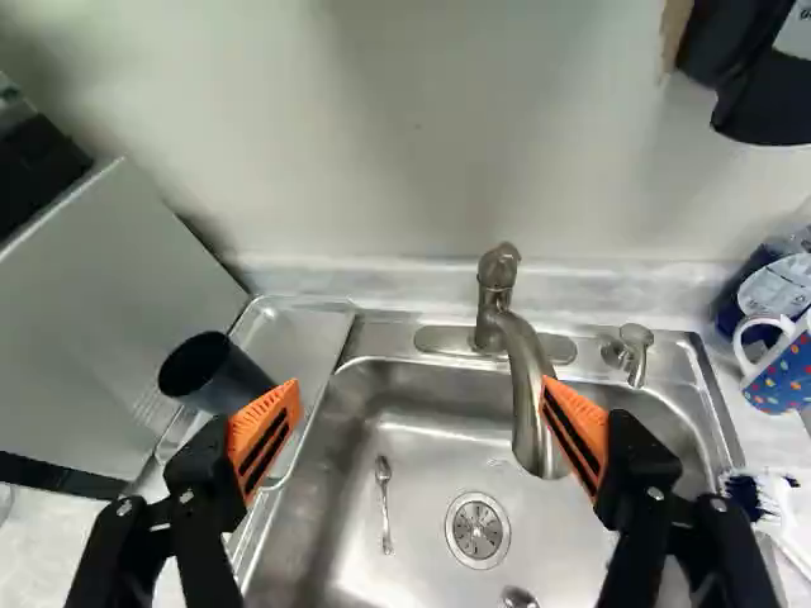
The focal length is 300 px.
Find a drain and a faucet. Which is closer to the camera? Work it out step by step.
Drain: at (477, 526), depth ≈ 54.0 cm
Faucet: at (511, 335), depth ≈ 29.4 cm
Compare the depths: 29.4 < 54.0
Closer: faucet
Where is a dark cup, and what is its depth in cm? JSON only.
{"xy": [200, 364], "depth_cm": 40.1}
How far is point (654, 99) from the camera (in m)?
0.296
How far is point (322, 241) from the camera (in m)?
0.544
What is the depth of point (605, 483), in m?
0.115
